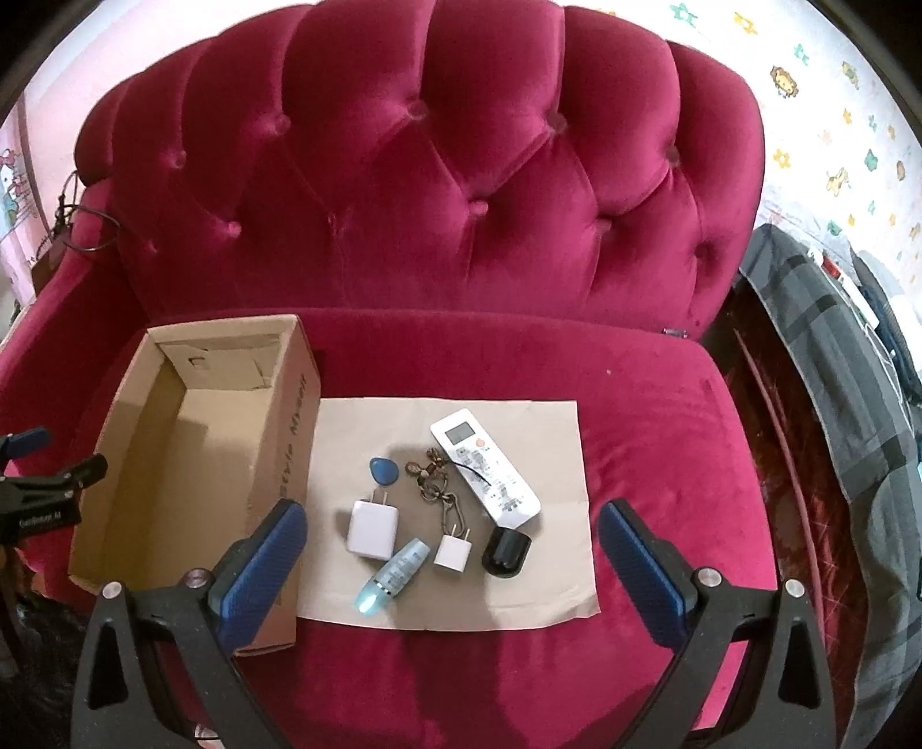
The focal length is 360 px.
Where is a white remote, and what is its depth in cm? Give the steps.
Position in the image: (483, 467)
Edges: (466, 482), (505, 455)
Size in pixels = sqrt((505 - 466)^2 + (482 - 455)^2) = 47 px
Physical size: about 4.7 cm
Depth = focal length * physical size / size in pixels = 360 * 4.7 / 47 = 36.0 cm
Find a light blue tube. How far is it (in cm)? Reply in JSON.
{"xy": [391, 582], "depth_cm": 28.0}
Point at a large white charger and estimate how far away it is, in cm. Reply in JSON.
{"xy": [373, 528], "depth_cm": 30.4}
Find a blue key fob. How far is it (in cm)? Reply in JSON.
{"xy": [385, 470], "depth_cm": 35.8}
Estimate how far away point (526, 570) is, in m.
0.308
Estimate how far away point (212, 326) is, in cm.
31.1
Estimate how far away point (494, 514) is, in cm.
32.0
